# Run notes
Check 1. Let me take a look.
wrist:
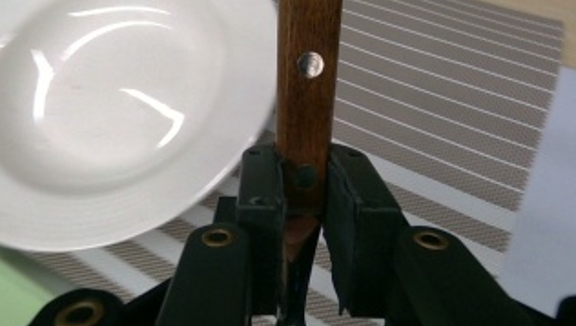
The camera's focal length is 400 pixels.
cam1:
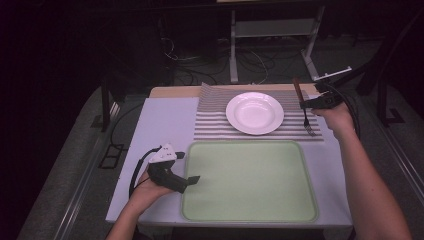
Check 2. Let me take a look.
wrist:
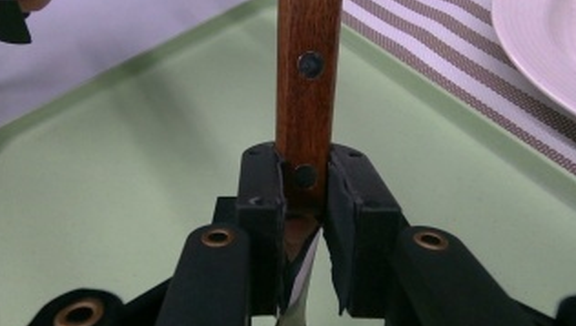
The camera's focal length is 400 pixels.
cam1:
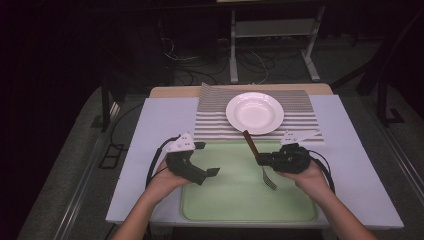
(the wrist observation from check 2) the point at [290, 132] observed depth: 8.2 cm
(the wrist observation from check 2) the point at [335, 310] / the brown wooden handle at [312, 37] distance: 13.1 cm
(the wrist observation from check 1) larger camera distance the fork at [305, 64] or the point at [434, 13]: the point at [434, 13]
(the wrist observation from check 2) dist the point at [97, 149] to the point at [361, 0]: 22.5 cm
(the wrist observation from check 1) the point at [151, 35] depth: 25.5 cm
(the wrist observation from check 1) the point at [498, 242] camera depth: 20.2 cm
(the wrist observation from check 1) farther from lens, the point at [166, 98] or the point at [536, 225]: the point at [166, 98]
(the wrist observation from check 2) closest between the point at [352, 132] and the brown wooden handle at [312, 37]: the brown wooden handle at [312, 37]
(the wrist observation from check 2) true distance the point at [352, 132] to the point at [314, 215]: 14.1 cm
